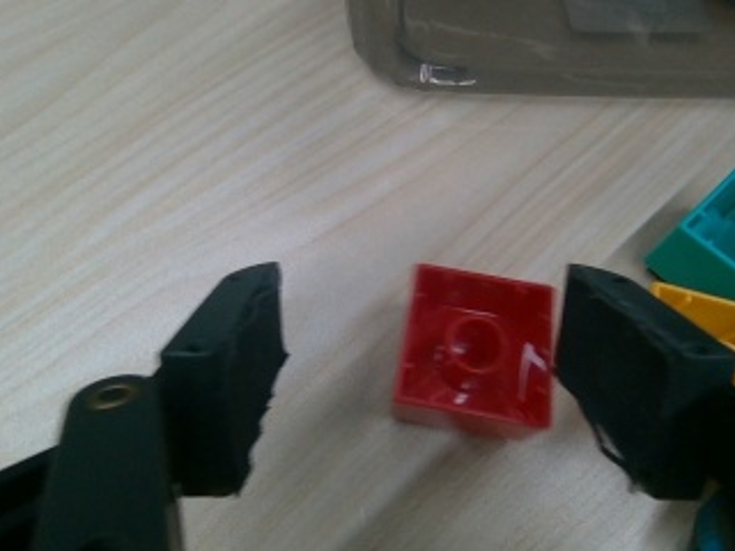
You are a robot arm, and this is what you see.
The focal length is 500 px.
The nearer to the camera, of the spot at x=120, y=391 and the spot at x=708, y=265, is the spot at x=120, y=391.
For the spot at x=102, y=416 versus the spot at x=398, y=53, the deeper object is the spot at x=398, y=53.
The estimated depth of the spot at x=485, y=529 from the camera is 11.0 centimetres.
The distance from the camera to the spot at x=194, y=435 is 7.0 centimetres.
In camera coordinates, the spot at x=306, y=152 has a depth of 15.5 centimetres.
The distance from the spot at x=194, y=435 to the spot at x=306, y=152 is 10.5 centimetres.
